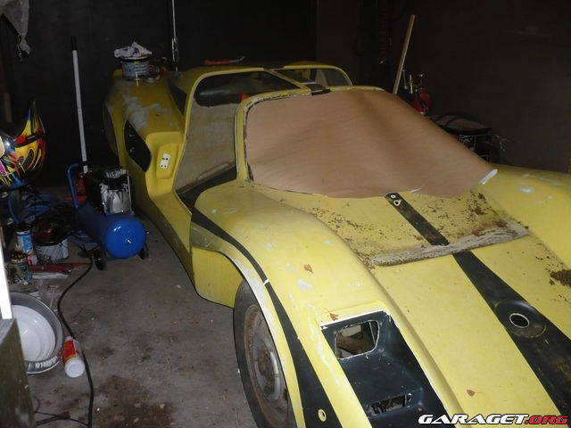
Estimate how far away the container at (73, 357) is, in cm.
255.2
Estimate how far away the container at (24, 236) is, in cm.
384.1
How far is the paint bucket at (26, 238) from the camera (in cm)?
384.1
